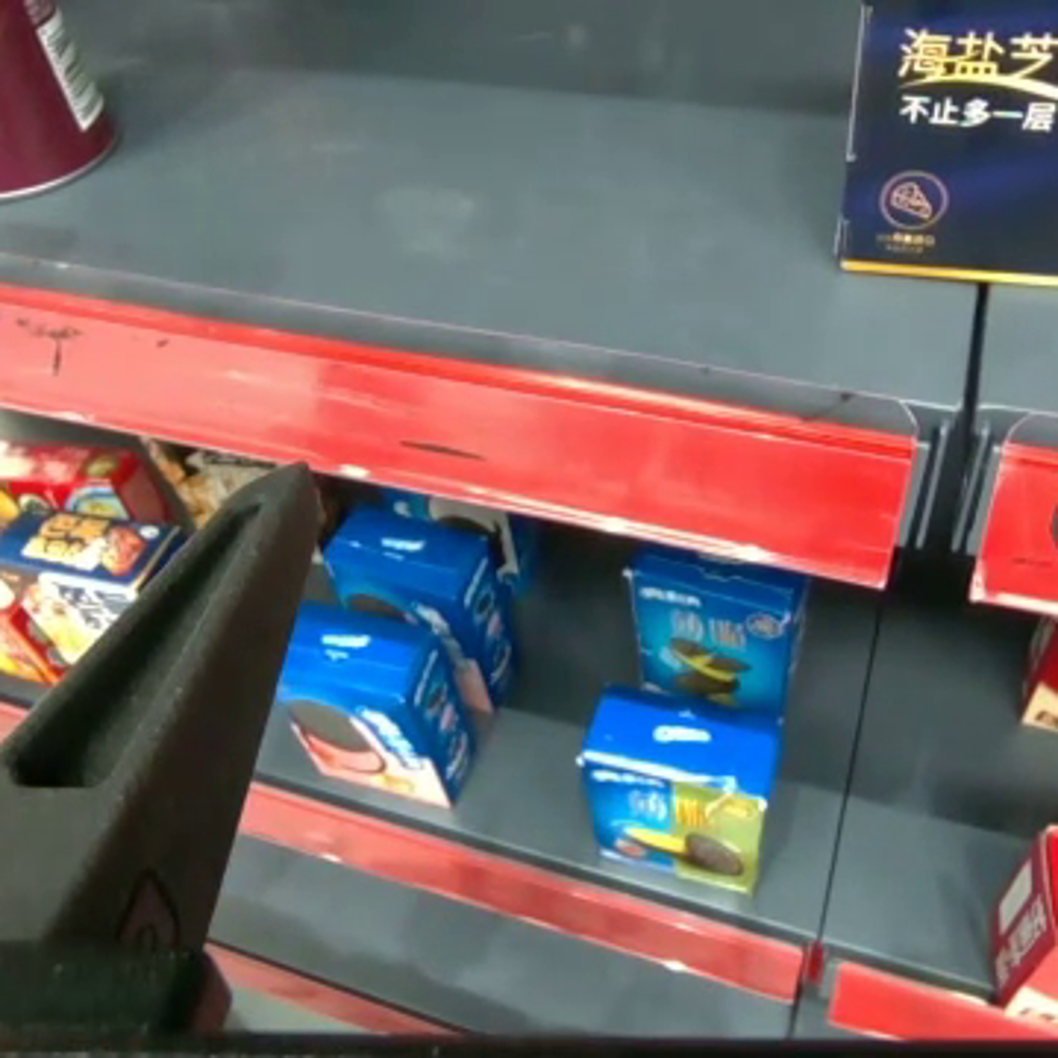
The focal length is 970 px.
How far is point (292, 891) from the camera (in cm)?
68.6
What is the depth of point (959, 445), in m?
0.242
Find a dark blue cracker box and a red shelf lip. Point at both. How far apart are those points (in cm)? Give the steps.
Dark blue cracker box: pixel (677, 762), depth ≈ 48.5 cm
Red shelf lip: pixel (612, 456), depth ≈ 26.9 cm
Offset across the image ≈ 14.2 cm
Depth offset = 48.5 - 26.9 = 21.6 cm
Distance = √(offset across the image² + depth offset²) = √(14.2² + 21.6²) = 25.8 cm
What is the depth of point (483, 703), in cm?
61.9
